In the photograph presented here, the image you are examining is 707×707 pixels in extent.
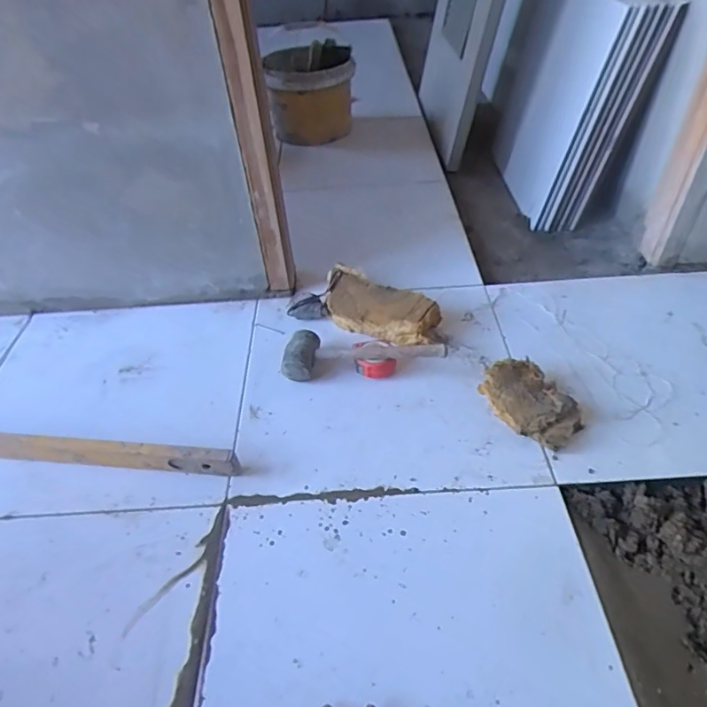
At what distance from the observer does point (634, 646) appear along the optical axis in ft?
2.027

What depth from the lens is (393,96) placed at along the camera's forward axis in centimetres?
203.2

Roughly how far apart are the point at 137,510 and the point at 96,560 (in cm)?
8.7

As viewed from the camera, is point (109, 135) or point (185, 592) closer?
point (185, 592)

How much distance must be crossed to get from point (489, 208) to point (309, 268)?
1.949 feet

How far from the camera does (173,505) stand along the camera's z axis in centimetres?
81.0

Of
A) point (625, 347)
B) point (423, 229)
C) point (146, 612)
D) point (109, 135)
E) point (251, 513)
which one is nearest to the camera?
point (146, 612)

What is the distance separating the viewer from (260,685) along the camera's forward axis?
2.001 feet

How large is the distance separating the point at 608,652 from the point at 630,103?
1.097m

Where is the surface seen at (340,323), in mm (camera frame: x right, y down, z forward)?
(-26, -61, 1056)

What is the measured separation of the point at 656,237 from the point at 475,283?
0.397 m

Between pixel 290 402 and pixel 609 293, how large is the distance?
719 millimetres

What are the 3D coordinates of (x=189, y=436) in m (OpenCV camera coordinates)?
(-0.401, 0.202, 1.260)

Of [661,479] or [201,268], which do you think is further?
[201,268]

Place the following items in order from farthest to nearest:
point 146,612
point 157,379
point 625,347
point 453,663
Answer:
point 157,379 → point 625,347 → point 146,612 → point 453,663

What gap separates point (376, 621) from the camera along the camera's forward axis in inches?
25.42

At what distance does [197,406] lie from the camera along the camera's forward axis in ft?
4.107

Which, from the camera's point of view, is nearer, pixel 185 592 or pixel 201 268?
pixel 185 592

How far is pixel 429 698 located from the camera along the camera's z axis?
23.24 inches

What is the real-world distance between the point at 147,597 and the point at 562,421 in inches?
26.09

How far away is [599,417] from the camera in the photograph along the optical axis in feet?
2.804

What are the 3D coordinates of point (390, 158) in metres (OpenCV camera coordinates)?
(0.117, -0.620, 1.639)

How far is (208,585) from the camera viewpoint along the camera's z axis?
704 millimetres
